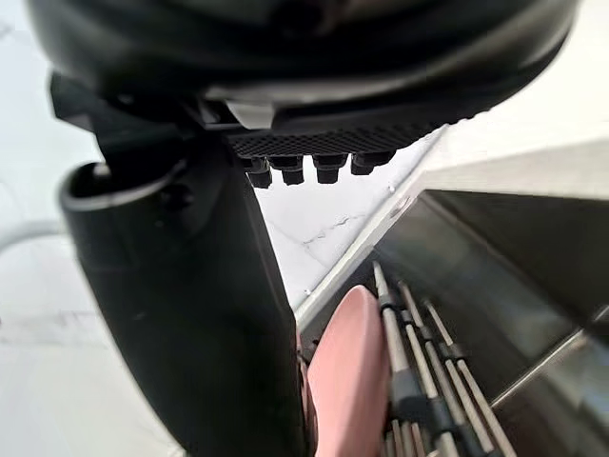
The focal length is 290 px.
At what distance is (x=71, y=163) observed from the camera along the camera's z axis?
493mm

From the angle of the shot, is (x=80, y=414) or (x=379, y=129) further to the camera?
(x=80, y=414)

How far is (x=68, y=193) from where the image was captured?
0.047 metres

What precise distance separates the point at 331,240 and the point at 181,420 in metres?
0.403

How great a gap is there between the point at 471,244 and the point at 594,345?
11.6cm

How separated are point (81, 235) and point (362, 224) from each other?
1.373 ft

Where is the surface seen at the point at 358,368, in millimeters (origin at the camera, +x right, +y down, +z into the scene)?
(23, 62, 132)

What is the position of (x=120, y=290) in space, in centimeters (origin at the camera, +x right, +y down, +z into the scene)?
(-3.3, 1.0, 5.0)

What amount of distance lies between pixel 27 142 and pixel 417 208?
25.47 inches

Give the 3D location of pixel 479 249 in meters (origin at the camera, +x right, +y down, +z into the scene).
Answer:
(0.147, 0.015, 0.249)

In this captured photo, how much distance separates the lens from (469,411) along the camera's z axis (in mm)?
116

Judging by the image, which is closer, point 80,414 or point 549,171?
point 549,171

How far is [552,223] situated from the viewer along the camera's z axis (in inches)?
8.80

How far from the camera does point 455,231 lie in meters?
0.254

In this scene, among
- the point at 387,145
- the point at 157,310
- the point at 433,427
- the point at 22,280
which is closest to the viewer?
the point at 157,310

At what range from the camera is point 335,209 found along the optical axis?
1.476ft

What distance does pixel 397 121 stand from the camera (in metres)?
0.061

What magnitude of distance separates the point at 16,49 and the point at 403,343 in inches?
28.43

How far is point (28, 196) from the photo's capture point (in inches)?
20.29

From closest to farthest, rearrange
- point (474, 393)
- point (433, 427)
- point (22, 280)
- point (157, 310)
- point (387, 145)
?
point (157, 310) < point (387, 145) < point (433, 427) < point (474, 393) < point (22, 280)

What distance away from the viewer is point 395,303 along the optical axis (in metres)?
0.167

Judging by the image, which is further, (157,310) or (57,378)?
(57,378)

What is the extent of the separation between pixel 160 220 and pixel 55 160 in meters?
0.619
